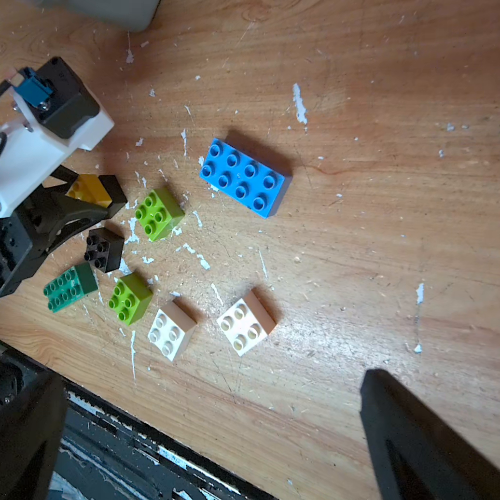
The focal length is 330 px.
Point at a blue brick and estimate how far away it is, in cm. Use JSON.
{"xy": [239, 175], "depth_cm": 24.0}
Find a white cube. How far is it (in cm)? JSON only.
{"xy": [245, 324], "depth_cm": 24.8}
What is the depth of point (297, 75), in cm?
23.3
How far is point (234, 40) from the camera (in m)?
0.26
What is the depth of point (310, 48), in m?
0.23
